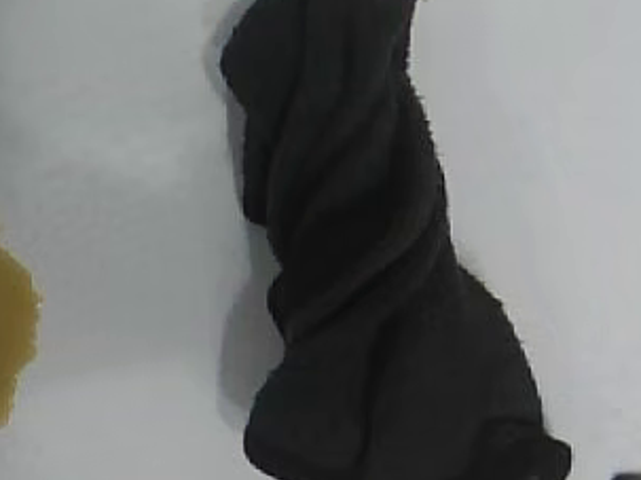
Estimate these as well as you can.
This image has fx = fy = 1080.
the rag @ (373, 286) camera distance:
23.9 cm.
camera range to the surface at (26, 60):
27.7 cm.
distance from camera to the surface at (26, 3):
27.6 cm.
